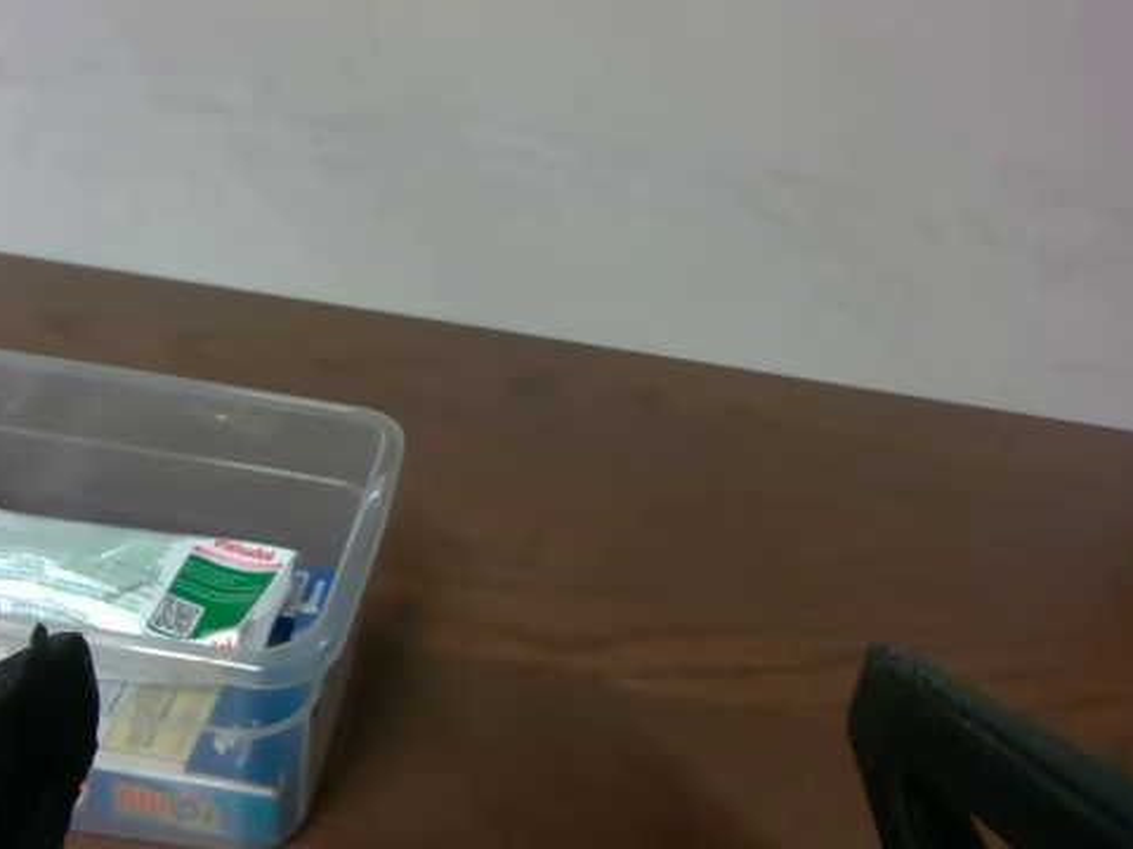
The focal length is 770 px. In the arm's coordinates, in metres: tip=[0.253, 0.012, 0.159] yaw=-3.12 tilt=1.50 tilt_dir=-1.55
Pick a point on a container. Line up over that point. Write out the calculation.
Container: at (93, 444)
Spot straight below the gripper: below the picture
Gap right in the picture ≈ -0.143 m
Gap up in the picture ≈ 0.190 m
Picture right, in the arm's axes = (cos(yaw), sin(yaw)) = (cos(-3.12), sin(-3.12)) = (-1.000, -0.022)
Picture up, in the arm's axes = (-sin(yaw), cos(yaw)) = (0.022, -1.000)
Move = gap right × picture right + gap up × picture up = -0.143 × (-1.000, -0.022) + 0.190 × (0.022, -1.000) = (0.147, -0.187) m
Goal = tip + move = (0.253, 0.012) + (0.147, -0.187) = (0.400, -0.175) m
Length of the move = √(0.147² + (-0.187)²) = 0.238 m
Already lined up (within 0.02 m)? 0.238 ≥ 0.02, so no
